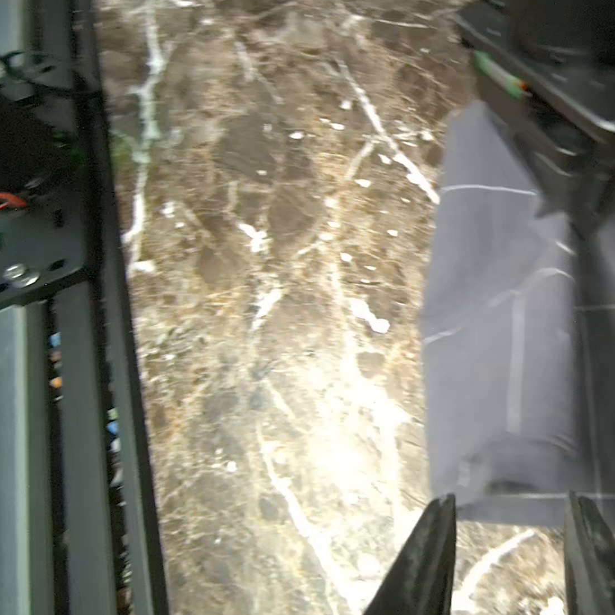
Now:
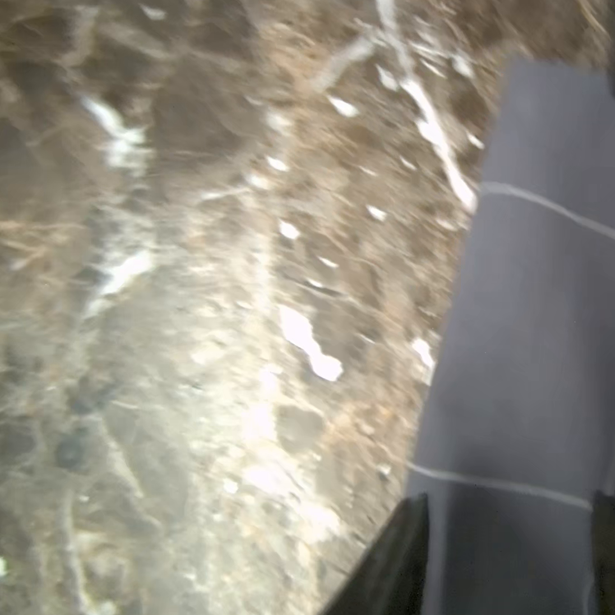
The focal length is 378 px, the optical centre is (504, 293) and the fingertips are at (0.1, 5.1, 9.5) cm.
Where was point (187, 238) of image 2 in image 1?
[295, 277]
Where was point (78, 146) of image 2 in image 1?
[238, 248]
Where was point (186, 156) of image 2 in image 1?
[288, 235]
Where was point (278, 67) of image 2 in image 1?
[326, 175]
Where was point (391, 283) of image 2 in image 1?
[408, 268]
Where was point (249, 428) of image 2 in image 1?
[343, 369]
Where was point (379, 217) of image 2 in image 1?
[394, 234]
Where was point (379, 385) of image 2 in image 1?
[412, 328]
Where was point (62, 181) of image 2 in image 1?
[233, 267]
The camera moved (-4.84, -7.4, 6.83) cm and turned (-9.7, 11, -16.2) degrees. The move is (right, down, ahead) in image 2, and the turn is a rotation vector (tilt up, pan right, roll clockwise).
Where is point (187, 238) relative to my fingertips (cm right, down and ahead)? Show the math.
In image 1: (295, 277)
Lens distortion: small
Without the rotation = (295, 277) rotated by (9.7, -11, 16.2) degrees = (203, 125)
Disparity in y = 125 - 238 = -113 px
Pixels from centre = 125 - 293 = -168 px
Depth = (focal length * move down - pixels from centre * move ahead) / disparity = (378 * (-7.4) - (-168) * 6.83) / (-113) = (-2797.2 - (-1147.44)) / (-113) = -1649.76 / (-113) = 14.6 cm
Right of the camera = (x - centre x) * depth / focal length = (187 - 504) * 14.6 / 378 = -12.2 cm
Down from the camera = (y - centre y) * depth / focal length = (238 - 293) * 14.6 / 378 = -2.1 cm
Offset = (right, down, depth) - fingertips = (-12.2, -2.1, 14.6) - (0.1, 5.1, 9.5) = (-12.3, -7.2, 5.1) cm
Is that point where the fingertips would close? no
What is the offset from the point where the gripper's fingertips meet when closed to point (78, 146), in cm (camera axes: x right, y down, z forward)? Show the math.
In image 1: (238, 248)
Lens distortion: small
Without the rotation = (238, 248) rotated by (9.7, -11, 16.2) degrees = (131, 63)
Disparity in y = 63 - 146 = -83 px
Pixels from centre = 63 - 293 = -230 px
Depth = (focal length * move down - pixels from centre * move ahead) / disparity = (378 * (-7.4) - (-230) * 6.83) / (-83) = (-2797.2 - (-1570.9)) / (-83) = -1226.3 / (-83) = 14.8 cm
Right of the camera ≈ -16.8 cm
Down from the camera ≈ -5.4 cm
Offset = (right, down, depth) - fingertips = (-16.8, -5.4, 14.8) - (0.1, 5.1, 9.5) = (-16.9, -10.5, 5.3) cm
Is that point where the fingertips would close? no
